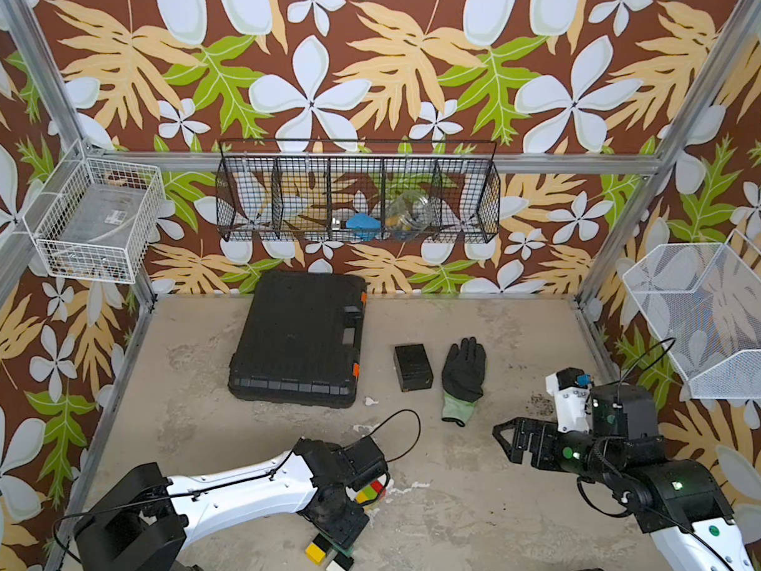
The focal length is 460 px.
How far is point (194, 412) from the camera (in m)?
1.018
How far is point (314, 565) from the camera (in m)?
0.814
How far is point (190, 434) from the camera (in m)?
0.973
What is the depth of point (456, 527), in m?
0.859
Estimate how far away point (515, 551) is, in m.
0.831
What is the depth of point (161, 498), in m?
0.464
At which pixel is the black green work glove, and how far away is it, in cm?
(463, 373), 105.9 cm
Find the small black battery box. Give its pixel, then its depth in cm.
(415, 374), 101.3 cm
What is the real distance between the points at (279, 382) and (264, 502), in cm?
46.6
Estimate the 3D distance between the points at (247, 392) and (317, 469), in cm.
43.0
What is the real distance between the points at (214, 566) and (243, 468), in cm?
39.8
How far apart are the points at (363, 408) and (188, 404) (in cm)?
39.3
